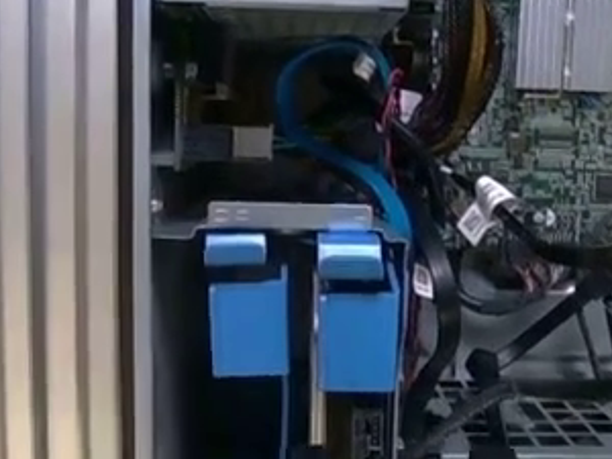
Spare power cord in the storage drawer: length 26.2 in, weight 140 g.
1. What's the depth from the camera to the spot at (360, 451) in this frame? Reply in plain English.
The camera sees the spot at (360, 451) at a depth of 21.9 cm.
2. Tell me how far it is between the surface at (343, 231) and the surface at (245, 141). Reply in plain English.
As the crow flies, the surface at (343, 231) to the surface at (245, 141) is 6.7 cm.
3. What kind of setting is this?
It's the inside of an open computer or server chassis.
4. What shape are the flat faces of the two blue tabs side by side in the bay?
Roughly rectangular
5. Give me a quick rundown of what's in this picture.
An open computer chassis seen from above, with two blue tabs in a bay, a blue cable, black cables with white labels, and part of a green circuit board, next to a ribbed metallic strip on the left.
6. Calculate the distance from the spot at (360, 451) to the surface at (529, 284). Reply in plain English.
A straight line from the spot at (360, 451) to the surface at (529, 284) would be 16.3 cm long.
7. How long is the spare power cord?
26.2 in
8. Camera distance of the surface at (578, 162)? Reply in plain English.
Measured from the camera, the surface at (578, 162) is 35.2 cm away.
